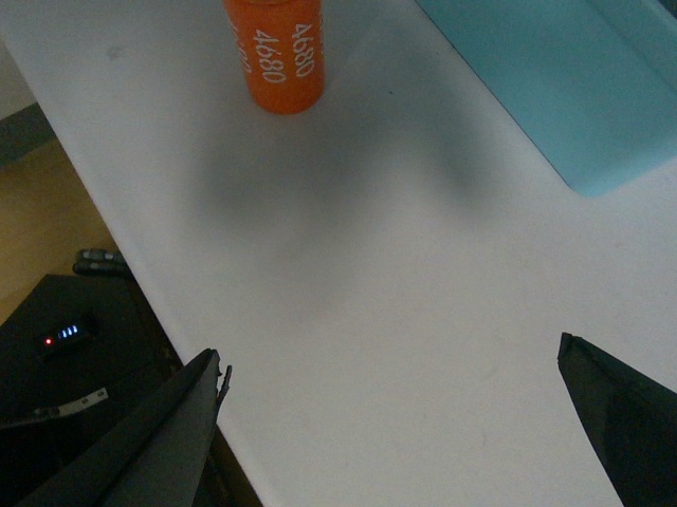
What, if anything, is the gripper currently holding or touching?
The gripper is not holding anything, as its fingers are apart with nothing between them.
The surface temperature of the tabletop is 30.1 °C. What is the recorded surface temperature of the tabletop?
30.1 °C
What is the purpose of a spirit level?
A spirit level is used to check whether a surface is horizontal or vertical.
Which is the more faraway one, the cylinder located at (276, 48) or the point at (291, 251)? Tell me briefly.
The point at (291, 251), I'd say.
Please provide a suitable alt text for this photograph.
An orange cylinder marked 4680 and a light blue tray rest on a white tabletop, with dark gripper fingers in the foreground.
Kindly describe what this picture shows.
The picture shows a white tabletop seen from above, with a printed orange cylinder near the top, part of a light blue tray at the upper right, two dark gripper fingers at the lower edges, and black equipment with small lights beside the table.
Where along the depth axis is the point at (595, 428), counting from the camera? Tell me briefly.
Looks like 8.9 centimetres.
